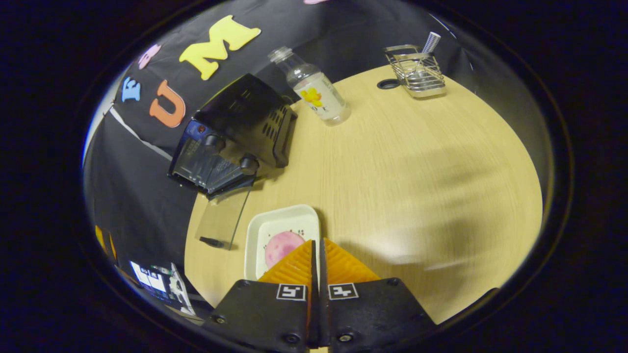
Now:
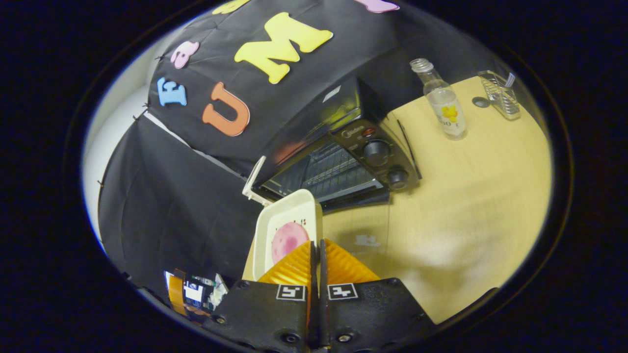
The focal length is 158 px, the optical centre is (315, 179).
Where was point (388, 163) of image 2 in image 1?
[230, 152]
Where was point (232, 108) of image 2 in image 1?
[172, 102]
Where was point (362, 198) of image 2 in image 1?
[240, 183]
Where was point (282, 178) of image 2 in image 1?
[194, 165]
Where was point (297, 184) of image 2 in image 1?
[206, 170]
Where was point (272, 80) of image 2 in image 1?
[203, 77]
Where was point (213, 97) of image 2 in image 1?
[158, 93]
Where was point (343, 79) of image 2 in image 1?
[263, 70]
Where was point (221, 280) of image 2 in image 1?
[175, 268]
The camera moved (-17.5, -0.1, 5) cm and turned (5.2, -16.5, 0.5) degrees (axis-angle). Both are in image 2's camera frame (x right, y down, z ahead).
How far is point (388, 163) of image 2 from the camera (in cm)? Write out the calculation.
Same point in image 1: (230, 152)
Lens distortion: too large to triangulate
Depth ~ 22.0 cm
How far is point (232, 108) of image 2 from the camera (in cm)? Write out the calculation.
Same point in image 1: (172, 102)
Lens distortion: too large to triangulate
Depth ~ 60.8 cm
